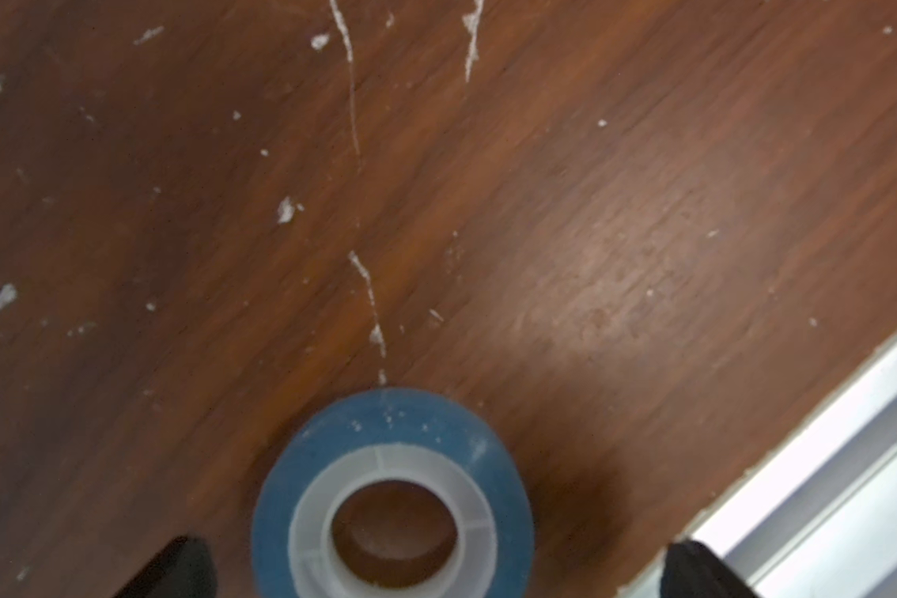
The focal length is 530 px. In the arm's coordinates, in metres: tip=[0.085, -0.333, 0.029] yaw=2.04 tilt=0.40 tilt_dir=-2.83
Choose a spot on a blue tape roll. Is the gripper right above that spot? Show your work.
Blue tape roll: pixel (391, 530)
Going straight down, the gripper lands at: (437, 505)
Offset right in the picture ≈ -0.009 m
Offset up in the picture ≈ -0.004 m
Picture right, in the arm's axes = (cos(yaw), sin(yaw)) = (cos(2.04), sin(2.04)) = (-0.452, 0.892)
Picture up, in the arm's axes = (-sin(yaw), cos(yaw)) = (-0.892, -0.452)
Move = offset right · picture right + offset up · picture up = -0.009 · (-0.452, 0.892) + (-0.004) · (-0.892, -0.452) = (0.008, -0.006) m
New position = tip + move = (0.085, -0.333) + (0.008, -0.006) = (0.093, -0.339) m
Length of the move = √(0.008² + (-0.006)²) = 0.010 m
Lined up (within 0.02 m)? 0.010 < 0.02, so yes
